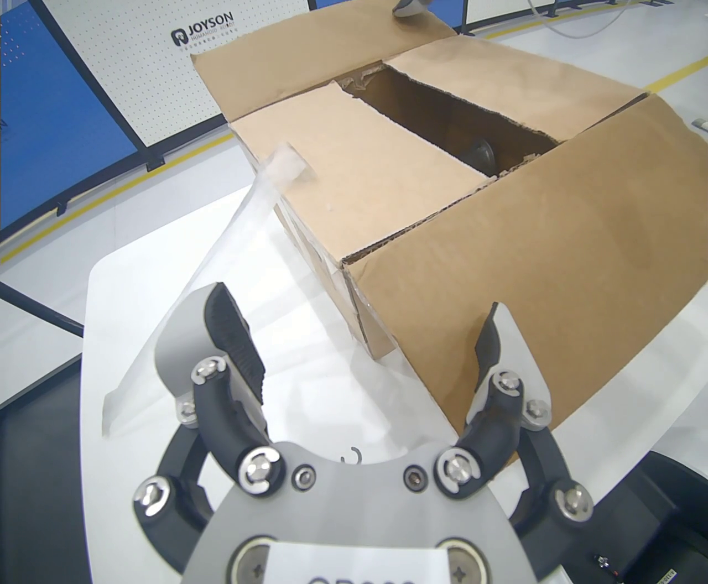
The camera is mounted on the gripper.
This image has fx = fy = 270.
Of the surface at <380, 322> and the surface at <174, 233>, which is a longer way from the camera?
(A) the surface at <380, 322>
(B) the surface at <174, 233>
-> B
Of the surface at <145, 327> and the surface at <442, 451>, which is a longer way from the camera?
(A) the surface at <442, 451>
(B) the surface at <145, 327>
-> B
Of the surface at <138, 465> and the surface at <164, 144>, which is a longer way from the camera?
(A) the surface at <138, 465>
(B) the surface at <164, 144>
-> B
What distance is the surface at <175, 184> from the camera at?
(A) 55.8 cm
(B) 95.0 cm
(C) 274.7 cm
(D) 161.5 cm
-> D
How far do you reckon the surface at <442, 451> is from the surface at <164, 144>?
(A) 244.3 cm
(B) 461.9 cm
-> A
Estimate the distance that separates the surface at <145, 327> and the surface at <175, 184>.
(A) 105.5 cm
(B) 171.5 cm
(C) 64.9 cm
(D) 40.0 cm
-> B
